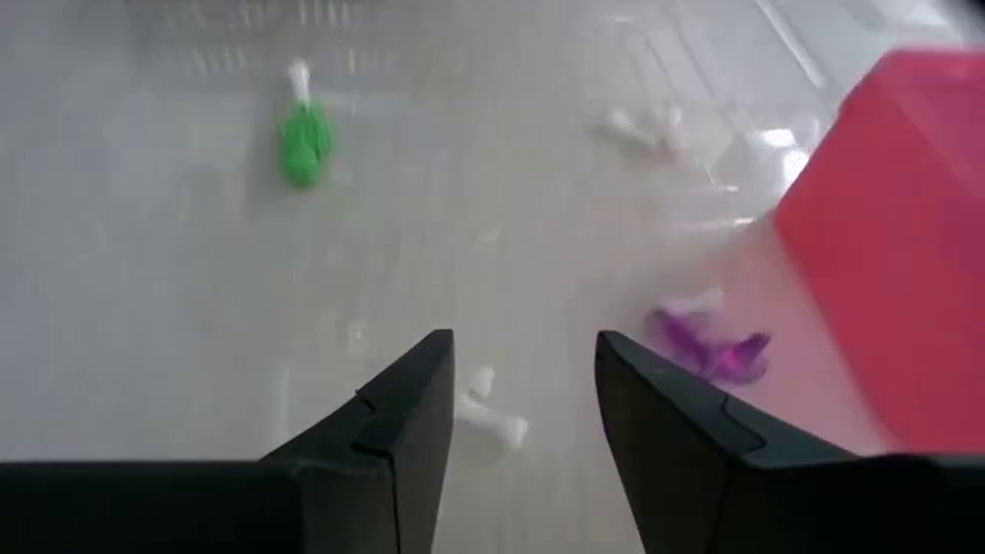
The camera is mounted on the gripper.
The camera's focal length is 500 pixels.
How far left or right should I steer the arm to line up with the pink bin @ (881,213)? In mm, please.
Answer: right: 109 millimeters
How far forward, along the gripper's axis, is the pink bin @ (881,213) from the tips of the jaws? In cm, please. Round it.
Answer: 5 centimeters
